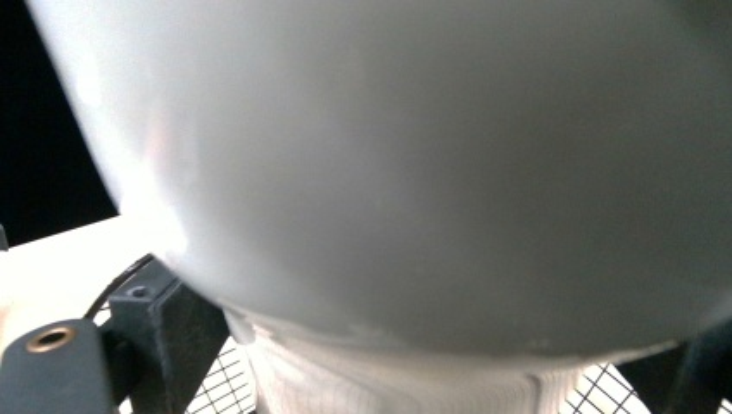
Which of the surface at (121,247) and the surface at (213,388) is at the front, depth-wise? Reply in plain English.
Closer: the surface at (213,388)
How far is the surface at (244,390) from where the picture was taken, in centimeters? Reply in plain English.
Estimated at 27.4 centimeters.
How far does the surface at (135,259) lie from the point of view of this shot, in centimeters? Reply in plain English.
It's roughly 37.5 centimeters from the lens.
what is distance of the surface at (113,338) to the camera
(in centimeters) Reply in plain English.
Depth: 6.6 centimeters.
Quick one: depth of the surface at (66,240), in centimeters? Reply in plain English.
It's 39.0 centimeters away.
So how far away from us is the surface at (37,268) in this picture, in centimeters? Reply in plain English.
Roughly 35.9 centimeters.
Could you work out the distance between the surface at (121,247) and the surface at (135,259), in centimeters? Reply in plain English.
roughly 2.8 centimeters
